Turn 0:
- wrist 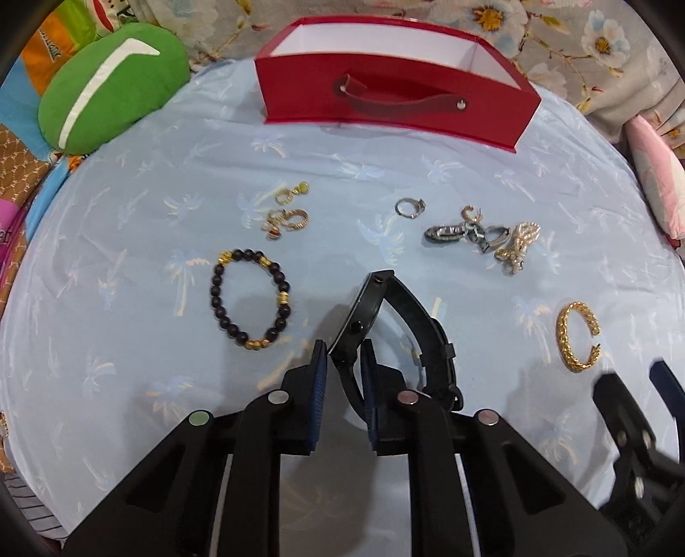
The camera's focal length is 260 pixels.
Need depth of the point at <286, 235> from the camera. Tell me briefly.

It's about 18.9 centimeters away.

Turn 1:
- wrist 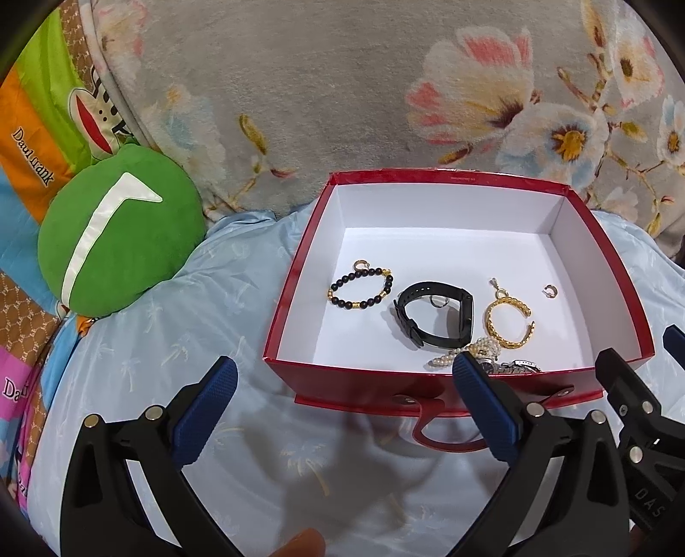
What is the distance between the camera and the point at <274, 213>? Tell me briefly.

The camera is 45.2 centimeters from the point at <274, 213>.

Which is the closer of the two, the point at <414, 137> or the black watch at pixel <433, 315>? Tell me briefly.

The black watch at pixel <433, 315> sits closer.

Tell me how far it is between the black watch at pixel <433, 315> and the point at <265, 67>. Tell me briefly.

Around 35.8 centimeters.

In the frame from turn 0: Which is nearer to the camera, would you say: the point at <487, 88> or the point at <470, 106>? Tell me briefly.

Closer: the point at <487, 88>

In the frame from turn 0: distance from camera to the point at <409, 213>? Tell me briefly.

About 20.2 centimeters.

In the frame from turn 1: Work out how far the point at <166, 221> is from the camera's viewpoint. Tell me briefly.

Roughly 37.3 centimeters.

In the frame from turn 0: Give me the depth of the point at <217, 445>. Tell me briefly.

6.3 centimeters.

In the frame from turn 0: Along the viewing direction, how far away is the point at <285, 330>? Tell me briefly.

Somewhere near 15.6 centimeters.

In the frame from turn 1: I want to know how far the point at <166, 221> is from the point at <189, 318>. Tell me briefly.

Around 19.3 centimeters, point to point.

